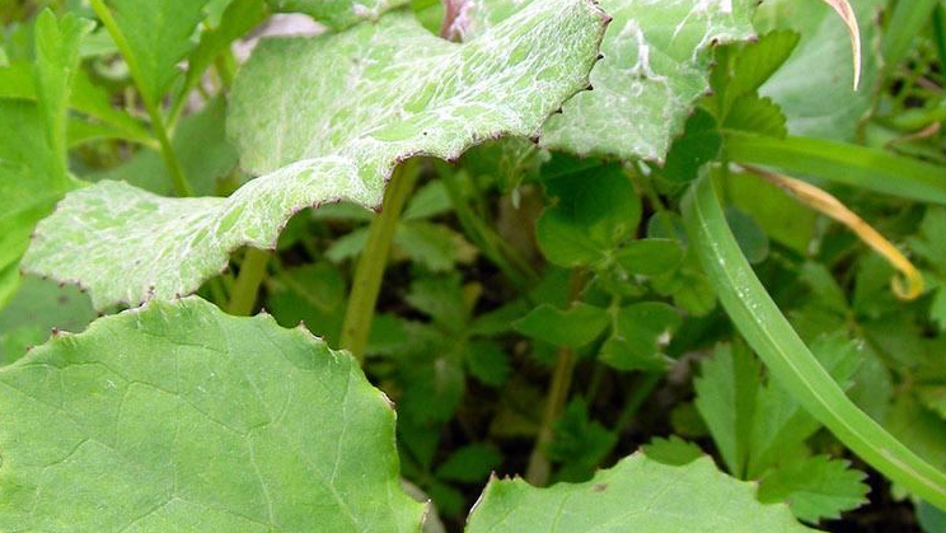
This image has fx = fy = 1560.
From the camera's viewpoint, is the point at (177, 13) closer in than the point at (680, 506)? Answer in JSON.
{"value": false}
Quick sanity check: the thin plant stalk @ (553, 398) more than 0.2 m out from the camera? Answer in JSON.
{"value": true}
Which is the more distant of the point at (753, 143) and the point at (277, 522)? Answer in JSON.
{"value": "point at (753, 143)"}
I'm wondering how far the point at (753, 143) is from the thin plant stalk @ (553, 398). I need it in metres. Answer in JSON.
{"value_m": 0.070}
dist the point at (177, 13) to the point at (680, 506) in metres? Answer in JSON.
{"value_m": 0.135}
